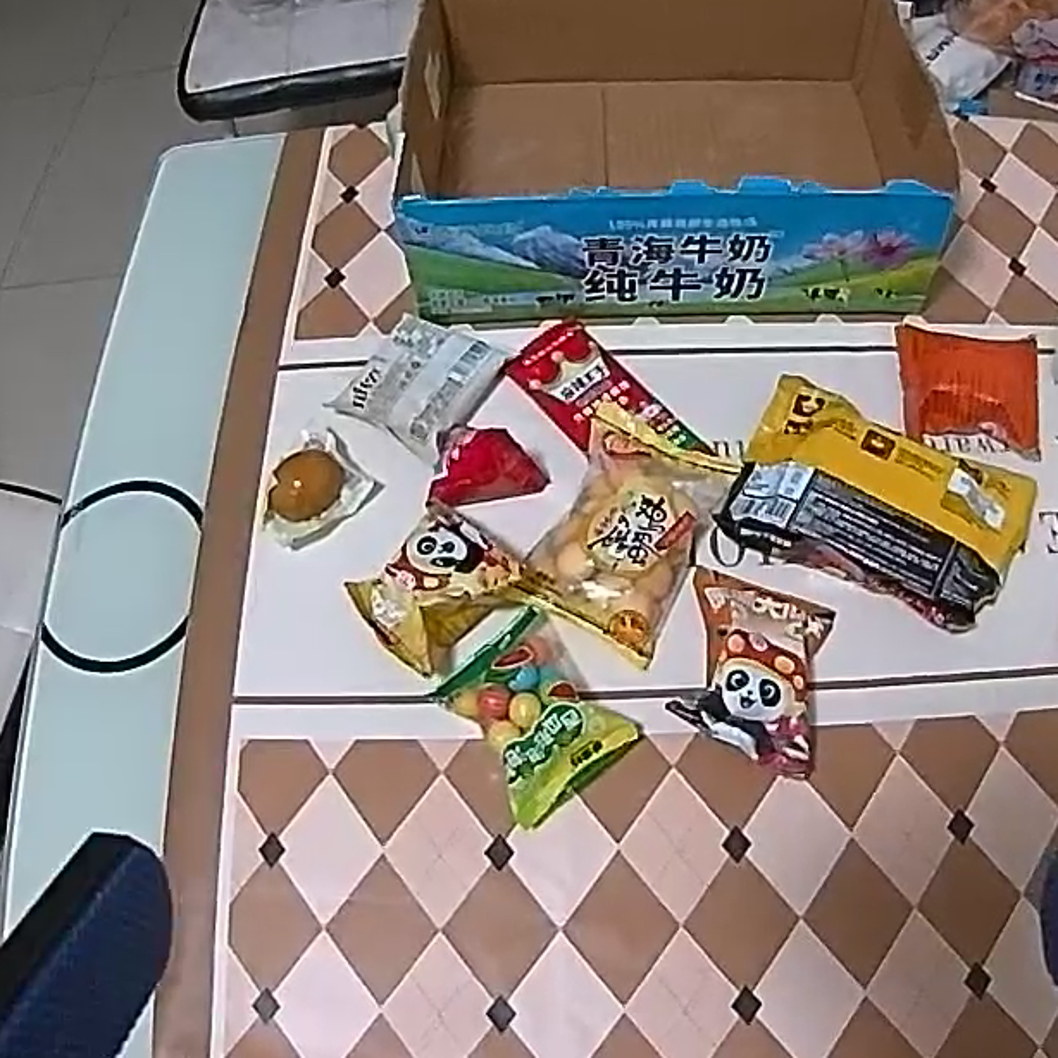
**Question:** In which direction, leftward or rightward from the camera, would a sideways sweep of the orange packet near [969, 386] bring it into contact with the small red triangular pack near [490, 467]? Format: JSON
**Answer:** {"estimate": "leftward"}

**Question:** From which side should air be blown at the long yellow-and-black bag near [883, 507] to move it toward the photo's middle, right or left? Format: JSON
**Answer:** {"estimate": "right"}

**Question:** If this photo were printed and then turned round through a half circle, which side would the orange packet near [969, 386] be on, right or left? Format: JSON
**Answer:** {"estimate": "left"}

